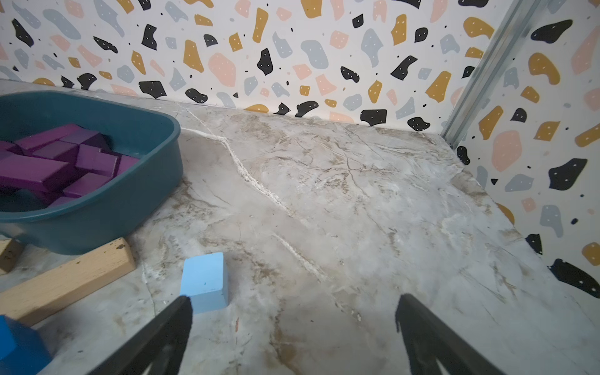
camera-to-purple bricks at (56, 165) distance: 20.7 centimeters.
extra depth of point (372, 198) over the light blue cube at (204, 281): 12.6 centimeters.
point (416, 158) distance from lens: 35.6 centimeters.
